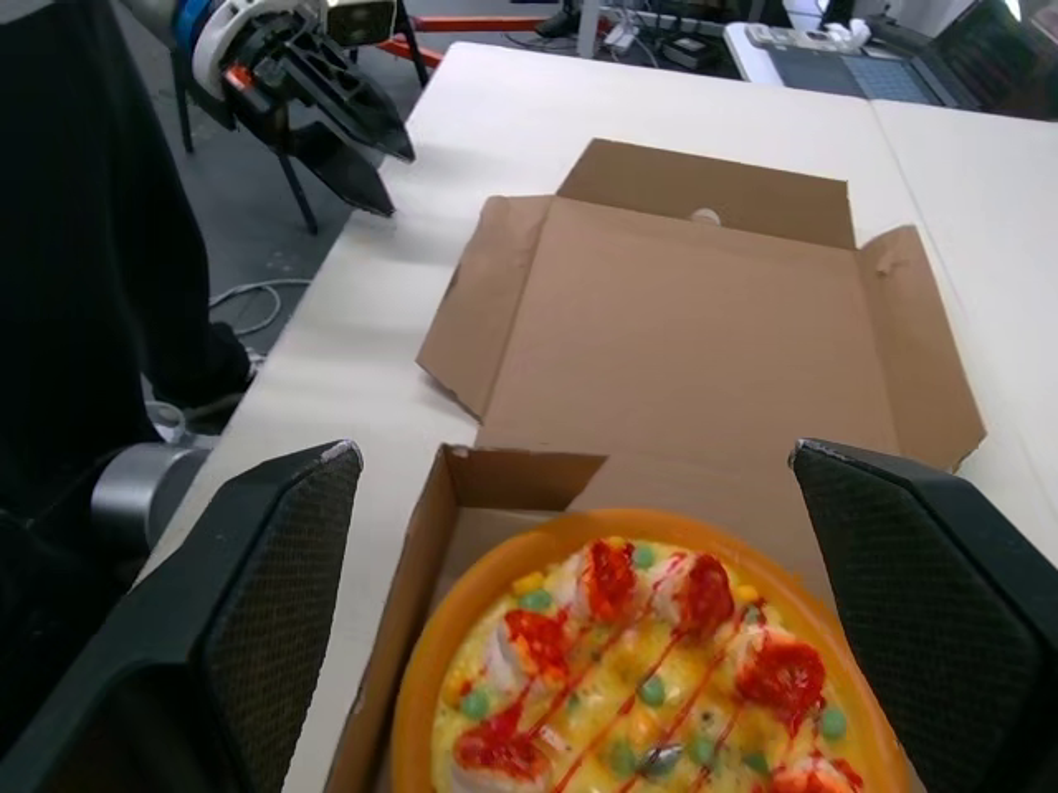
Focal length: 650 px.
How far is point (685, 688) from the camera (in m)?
0.203
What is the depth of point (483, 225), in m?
0.382
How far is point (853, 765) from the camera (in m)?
0.202
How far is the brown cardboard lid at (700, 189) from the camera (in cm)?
42.2
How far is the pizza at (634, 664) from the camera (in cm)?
21.4
